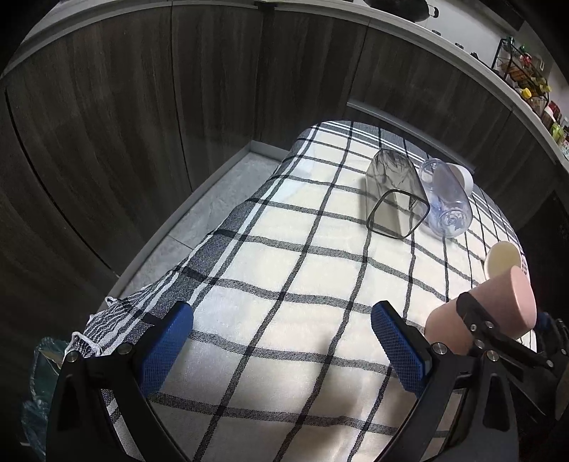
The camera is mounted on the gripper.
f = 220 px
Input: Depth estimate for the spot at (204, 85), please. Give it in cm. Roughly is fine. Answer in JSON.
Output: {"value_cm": 51}
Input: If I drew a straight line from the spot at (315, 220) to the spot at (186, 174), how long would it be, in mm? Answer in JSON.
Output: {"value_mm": 607}
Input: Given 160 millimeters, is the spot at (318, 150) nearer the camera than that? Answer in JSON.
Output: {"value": false}
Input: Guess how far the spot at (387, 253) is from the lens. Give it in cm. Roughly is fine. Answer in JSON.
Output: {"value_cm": 22}
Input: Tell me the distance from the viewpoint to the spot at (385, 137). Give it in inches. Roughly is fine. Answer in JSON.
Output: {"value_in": 16}
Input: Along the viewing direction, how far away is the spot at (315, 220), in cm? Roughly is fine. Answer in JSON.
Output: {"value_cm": 23}
